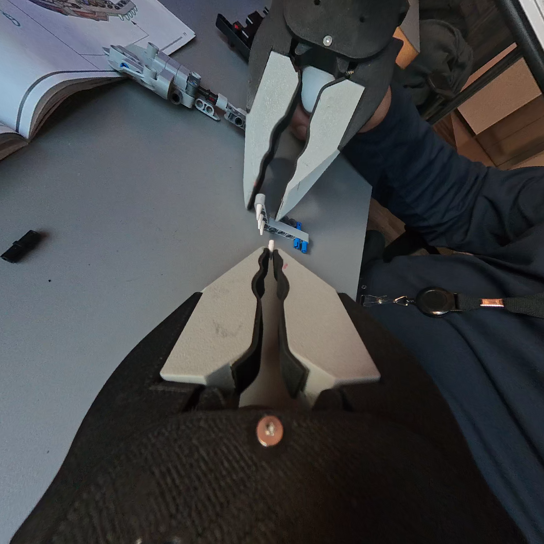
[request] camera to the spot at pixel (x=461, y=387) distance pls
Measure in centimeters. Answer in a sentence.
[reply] Measured from the camera, the spot at pixel (x=461, y=387) is 19.4 cm away.
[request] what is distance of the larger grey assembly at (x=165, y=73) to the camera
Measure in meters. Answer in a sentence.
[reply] The z-distance from the camera to the larger grey assembly at (x=165, y=73) is 0.151 m.
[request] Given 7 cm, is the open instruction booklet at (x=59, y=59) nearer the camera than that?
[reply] no
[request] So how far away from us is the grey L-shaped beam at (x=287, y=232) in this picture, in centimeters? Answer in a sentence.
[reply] The grey L-shaped beam at (x=287, y=232) lies at roughly 18.7 cm from the camera.
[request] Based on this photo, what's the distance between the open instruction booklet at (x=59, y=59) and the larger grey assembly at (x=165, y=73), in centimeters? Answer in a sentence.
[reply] Taking depth into account, the open instruction booklet at (x=59, y=59) and the larger grey assembly at (x=165, y=73) are 5.5 cm apart.
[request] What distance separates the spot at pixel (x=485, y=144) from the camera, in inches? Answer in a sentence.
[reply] From the viewpoint of this photo, the spot at pixel (x=485, y=144) is 160.6 in away.
